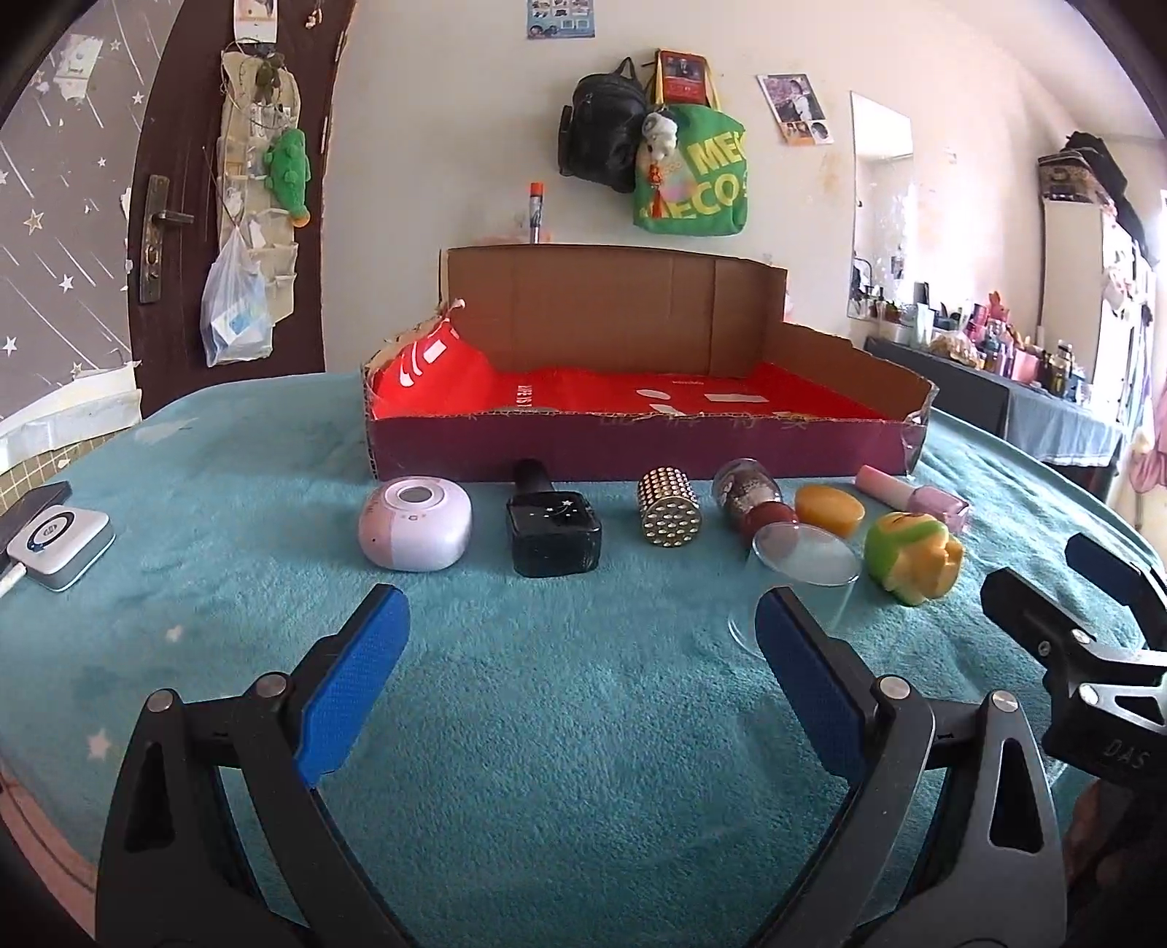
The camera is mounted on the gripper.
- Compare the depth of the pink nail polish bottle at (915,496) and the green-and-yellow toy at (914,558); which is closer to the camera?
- The nearer one is the green-and-yellow toy.
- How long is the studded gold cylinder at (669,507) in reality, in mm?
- I make the studded gold cylinder at (669,507) about 37 mm.
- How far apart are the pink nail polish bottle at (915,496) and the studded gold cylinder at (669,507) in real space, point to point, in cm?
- It's about 15.2 cm.
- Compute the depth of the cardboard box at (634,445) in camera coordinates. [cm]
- Estimated at 22.8 cm.
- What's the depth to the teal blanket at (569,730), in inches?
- 4.0 in from the camera.
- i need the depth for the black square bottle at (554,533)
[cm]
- 16.2 cm from the camera.
